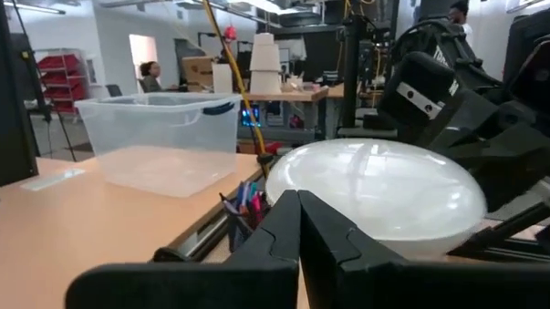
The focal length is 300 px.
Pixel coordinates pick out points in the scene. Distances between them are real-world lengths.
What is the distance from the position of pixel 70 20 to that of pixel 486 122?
20.815ft

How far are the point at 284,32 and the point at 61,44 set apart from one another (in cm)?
389.2

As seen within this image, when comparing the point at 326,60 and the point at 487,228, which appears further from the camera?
the point at 326,60

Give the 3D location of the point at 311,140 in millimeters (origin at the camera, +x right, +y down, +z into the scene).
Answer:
(288, -108, 2341)

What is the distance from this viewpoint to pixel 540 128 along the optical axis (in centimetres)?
20.5

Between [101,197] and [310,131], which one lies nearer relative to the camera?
[101,197]

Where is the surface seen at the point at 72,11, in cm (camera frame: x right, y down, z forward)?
(-340.7, -241.0, 490.6)

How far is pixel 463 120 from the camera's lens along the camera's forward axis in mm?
202

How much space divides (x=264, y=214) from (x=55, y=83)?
601.9 centimetres

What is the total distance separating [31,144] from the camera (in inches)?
38.75

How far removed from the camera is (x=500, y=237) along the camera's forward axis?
0.537 metres

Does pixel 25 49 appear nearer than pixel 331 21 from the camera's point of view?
Yes

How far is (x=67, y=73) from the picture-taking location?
5054mm

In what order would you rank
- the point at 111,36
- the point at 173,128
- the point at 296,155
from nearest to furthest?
the point at 296,155, the point at 173,128, the point at 111,36

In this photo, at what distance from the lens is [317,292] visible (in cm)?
7.6

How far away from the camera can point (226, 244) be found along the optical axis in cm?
61.8

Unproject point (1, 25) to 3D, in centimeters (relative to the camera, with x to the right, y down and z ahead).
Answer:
(-79.8, -37.8, 85.2)

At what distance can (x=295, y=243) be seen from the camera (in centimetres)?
6.7

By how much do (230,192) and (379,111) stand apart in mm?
626

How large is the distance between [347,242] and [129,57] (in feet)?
20.263

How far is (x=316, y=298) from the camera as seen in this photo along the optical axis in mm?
78

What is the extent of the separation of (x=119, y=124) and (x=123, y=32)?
17.610 ft

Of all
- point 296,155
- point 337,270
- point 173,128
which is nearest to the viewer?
point 337,270
